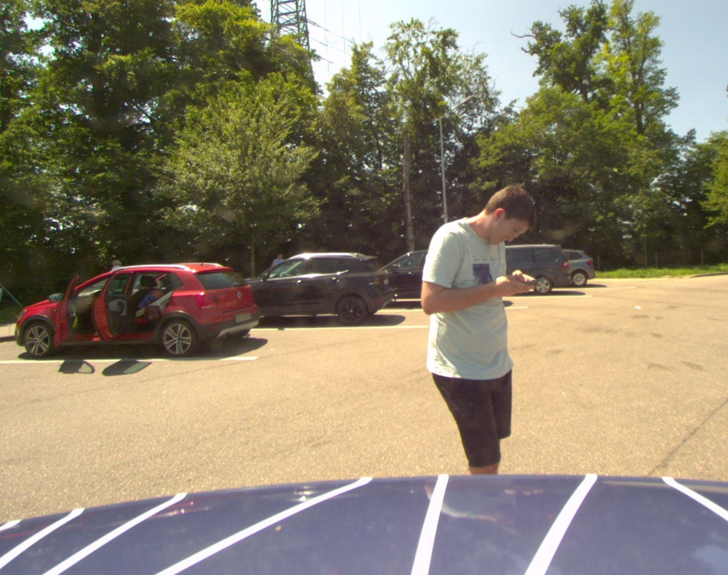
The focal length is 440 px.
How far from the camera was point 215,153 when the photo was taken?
17493 millimetres

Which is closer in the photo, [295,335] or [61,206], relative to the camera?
[295,335]

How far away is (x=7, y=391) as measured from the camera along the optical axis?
276 inches

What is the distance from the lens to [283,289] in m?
10.0

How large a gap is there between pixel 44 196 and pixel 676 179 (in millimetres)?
38260

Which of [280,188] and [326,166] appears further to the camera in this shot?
[326,166]

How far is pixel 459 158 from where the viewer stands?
28550mm

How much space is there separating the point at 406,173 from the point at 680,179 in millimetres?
23743

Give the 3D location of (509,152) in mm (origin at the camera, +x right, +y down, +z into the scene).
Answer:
(10268, -9346, 28605)

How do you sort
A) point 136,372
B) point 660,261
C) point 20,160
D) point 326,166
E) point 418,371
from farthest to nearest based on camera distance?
point 660,261, point 326,166, point 20,160, point 136,372, point 418,371

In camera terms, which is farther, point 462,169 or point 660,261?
point 660,261

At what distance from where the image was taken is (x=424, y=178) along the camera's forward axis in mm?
28706

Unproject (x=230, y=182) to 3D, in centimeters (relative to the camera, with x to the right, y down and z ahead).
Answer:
(-454, -380, 1659)

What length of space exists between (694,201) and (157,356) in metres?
38.1

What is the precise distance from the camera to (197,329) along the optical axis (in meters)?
7.44

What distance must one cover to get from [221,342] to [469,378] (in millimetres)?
6351

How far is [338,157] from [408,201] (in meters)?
4.60

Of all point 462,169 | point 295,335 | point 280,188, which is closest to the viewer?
point 295,335

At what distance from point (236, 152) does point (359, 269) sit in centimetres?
1105

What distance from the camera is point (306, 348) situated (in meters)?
8.33

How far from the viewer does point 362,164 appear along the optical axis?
2697 cm

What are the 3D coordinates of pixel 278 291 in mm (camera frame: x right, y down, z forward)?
(-1719, 69, 10096)

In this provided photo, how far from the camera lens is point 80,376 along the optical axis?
7.55 metres
